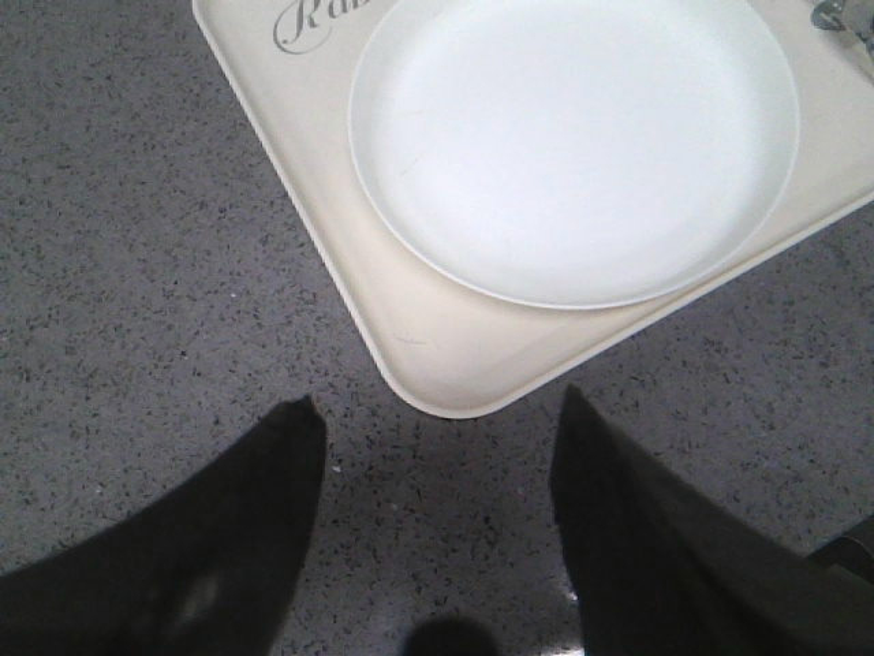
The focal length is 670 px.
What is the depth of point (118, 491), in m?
0.258
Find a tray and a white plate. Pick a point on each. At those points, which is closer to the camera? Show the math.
Tray: at (459, 351), depth ≈ 26.8 cm
White plate: at (568, 153), depth ≈ 29.5 cm
Depths: 26.8 < 29.5
Answer: tray
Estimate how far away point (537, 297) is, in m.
0.266
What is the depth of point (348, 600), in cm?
23.8
